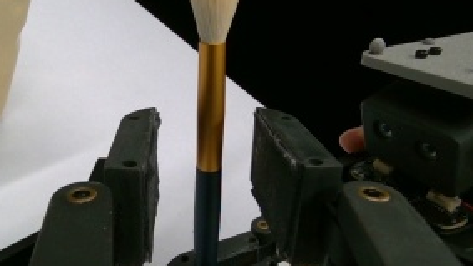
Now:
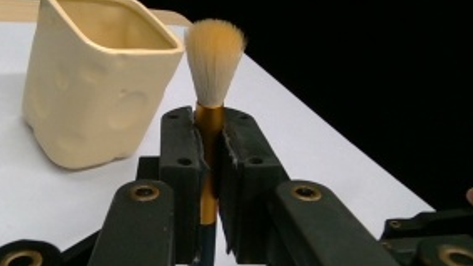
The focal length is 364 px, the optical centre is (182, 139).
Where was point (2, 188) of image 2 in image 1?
out of view
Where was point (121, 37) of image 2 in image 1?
out of view
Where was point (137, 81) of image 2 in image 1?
out of view
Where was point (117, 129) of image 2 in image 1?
out of view
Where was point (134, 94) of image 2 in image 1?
out of view
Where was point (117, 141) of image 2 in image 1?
out of view
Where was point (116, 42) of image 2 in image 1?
out of view
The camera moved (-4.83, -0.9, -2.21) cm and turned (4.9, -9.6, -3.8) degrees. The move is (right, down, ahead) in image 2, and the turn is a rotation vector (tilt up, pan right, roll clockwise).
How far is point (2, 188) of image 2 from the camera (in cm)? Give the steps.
In image 1: out of view, so can't triangulate
Depth ≈ 24.2 cm
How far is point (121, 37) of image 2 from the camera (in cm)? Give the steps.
In image 1: out of view, so can't triangulate
Depth ≈ 29.9 cm
